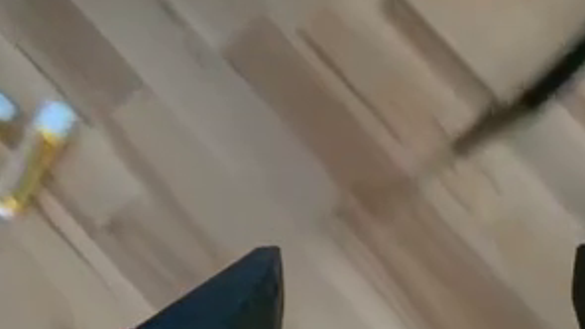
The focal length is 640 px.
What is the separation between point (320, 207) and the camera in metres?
0.396

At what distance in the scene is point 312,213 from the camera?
0.396 metres

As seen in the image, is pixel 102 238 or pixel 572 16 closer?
pixel 572 16

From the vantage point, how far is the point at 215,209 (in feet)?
1.316

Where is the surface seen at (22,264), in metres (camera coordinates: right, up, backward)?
(-0.159, -0.060, -0.408)

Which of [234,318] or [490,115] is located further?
[490,115]

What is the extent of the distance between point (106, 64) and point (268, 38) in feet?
0.332

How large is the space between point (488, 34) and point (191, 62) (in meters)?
0.216

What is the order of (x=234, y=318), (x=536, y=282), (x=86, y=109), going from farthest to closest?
(x=86, y=109), (x=536, y=282), (x=234, y=318)

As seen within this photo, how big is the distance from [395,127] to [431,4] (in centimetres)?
15.4

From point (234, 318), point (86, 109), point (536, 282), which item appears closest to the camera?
point (234, 318)

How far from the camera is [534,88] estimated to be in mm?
219

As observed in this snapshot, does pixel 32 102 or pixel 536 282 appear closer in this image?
pixel 536 282

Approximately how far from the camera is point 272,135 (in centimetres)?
40.2

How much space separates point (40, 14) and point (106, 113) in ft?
0.247

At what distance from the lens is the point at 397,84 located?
1.306 ft

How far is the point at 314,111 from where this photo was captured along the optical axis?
0.401 metres

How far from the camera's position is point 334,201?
0.396 metres

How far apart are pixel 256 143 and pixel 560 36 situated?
8.19 inches

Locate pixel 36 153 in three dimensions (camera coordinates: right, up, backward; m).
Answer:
(-0.151, 0.007, -0.408)

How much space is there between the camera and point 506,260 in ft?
1.260

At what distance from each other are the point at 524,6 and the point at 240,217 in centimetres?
21.9

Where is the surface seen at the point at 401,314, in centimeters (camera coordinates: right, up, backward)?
(6.7, -9.1, -38.7)
